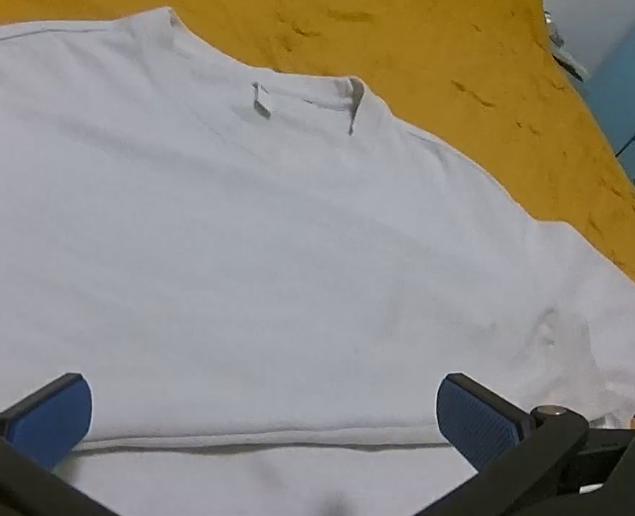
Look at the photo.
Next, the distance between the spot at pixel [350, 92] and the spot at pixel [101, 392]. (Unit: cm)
30.1 cm
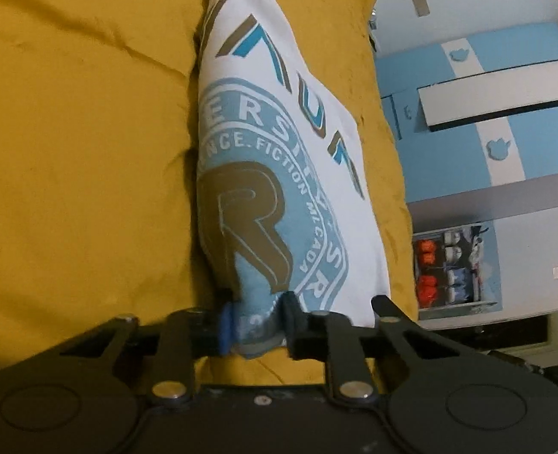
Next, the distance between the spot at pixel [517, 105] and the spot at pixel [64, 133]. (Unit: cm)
212.5 cm
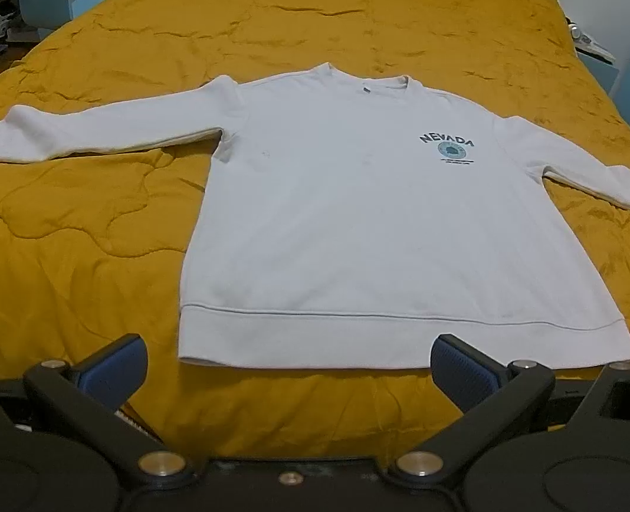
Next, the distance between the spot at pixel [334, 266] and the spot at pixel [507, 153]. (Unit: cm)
44.4 cm
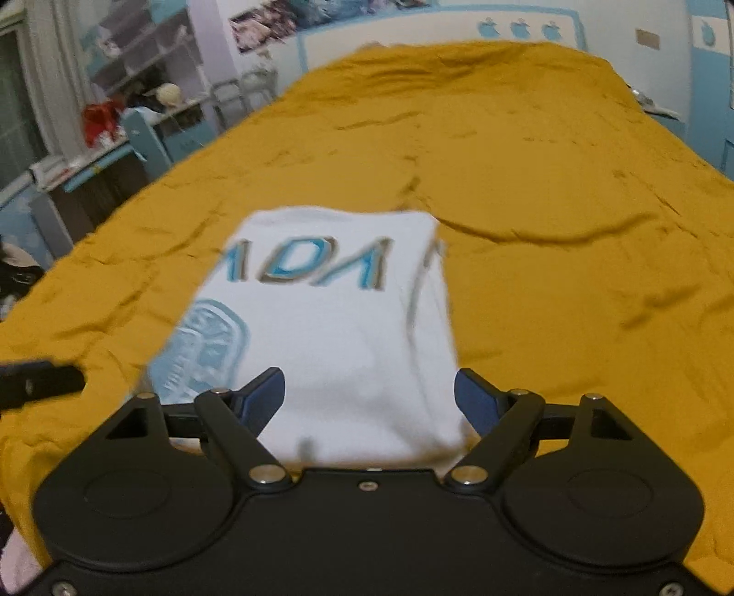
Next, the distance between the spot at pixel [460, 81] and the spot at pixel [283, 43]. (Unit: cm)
112.0 cm
